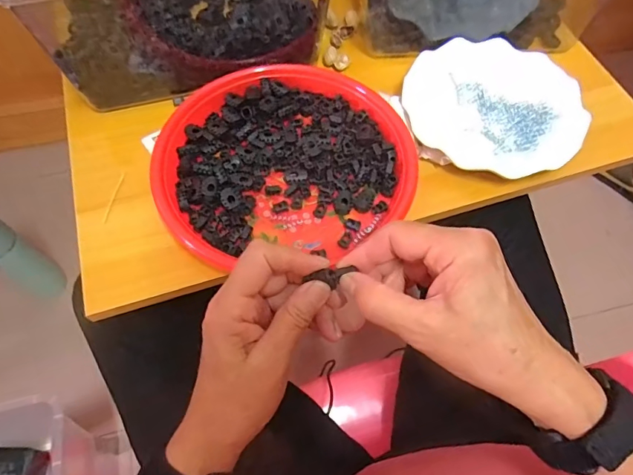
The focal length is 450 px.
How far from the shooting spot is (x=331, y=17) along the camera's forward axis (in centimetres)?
53.5

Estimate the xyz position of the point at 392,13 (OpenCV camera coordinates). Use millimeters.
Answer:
(90, -264, 526)

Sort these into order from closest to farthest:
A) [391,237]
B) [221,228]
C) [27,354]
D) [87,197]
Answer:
[391,237] < [221,228] < [87,197] < [27,354]

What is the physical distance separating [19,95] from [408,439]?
108.3 cm

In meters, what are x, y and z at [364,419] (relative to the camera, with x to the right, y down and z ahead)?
(0.056, 0.213, 0.520)

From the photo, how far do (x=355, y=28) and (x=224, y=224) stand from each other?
304 mm

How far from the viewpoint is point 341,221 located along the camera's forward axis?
0.409 metres

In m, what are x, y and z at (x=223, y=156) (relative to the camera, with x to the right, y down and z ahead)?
(-0.092, -0.080, 0.439)

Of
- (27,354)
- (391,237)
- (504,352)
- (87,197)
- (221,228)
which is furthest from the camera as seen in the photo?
(27,354)

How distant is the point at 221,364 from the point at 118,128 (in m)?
0.379

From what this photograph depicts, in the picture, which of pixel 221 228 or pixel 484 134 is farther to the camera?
pixel 484 134

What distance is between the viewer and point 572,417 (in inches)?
8.85

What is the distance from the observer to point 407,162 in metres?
0.421

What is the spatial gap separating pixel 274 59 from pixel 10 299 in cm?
106.1

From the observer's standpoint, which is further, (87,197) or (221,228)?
(87,197)

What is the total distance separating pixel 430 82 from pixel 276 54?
17.1 cm

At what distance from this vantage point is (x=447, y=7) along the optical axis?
0.529 meters

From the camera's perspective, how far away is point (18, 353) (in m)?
1.123

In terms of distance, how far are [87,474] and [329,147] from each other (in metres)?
0.479

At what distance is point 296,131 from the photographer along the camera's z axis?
453 mm

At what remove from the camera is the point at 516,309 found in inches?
9.12

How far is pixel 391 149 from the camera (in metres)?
0.440

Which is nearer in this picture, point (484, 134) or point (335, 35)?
point (484, 134)
